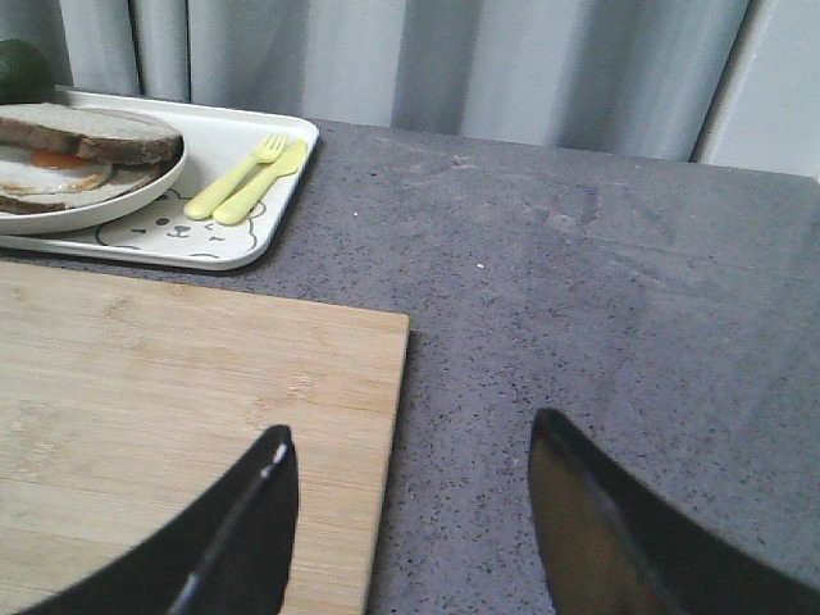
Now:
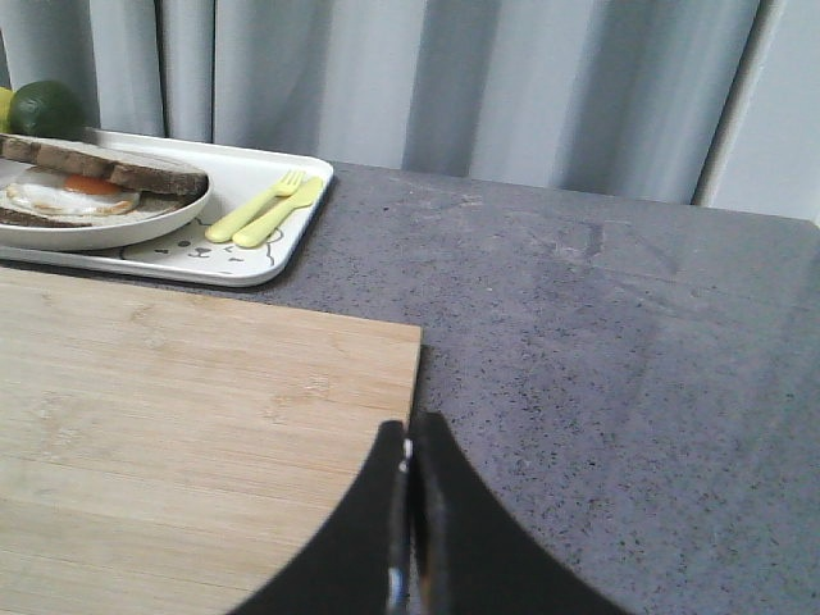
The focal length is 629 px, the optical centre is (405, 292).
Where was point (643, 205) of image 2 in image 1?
[641, 163]
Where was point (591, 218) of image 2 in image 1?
[587, 180]
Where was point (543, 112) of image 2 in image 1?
[539, 64]
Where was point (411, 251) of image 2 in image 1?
[400, 224]
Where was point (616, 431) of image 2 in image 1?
[606, 423]
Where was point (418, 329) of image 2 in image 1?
[405, 318]
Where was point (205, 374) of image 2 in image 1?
[185, 376]
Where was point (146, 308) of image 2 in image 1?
[123, 300]
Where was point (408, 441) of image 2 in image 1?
on the gripper
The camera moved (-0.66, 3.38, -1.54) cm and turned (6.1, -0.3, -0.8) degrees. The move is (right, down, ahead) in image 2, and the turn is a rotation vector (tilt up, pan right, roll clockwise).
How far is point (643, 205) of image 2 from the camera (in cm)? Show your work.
In image 1: (641, 163)
Lens distortion: small
Without the rotation = (641, 163) rotated by (-6.1, 0.3, 0.8) degrees = (642, 235)
Shift in y = 235 - 205 = 30 px
Pixels from centre = 235 - 292 = -57 px
Depth = (focal length · move down - pixels from centre · move ahead) / shift = (629 · 3.38 - (-57) · (-1.54)) / 30 = (2126.02 - 87.78) / 30 = 2038.24 / 30 = 67.9 cm
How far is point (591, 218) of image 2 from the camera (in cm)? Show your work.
In image 1: (587, 180)
Lens distortion: small
Without the rotation = (587, 180) rotated by (-6.1, 0.3, 0.8) degrees = (589, 250)
Shift in y = 250 - 218 = 32 px
Pixels from centre = 250 - 292 = -42 px
Depth = (focal length · move down - pixels from centre · move ahead) / shift = (629 · 3.38 - (-42) · (-1.54)) / 32 = (2126.02 - 64.68) / 32 = 2061.34 / 32 = 64.4 cm
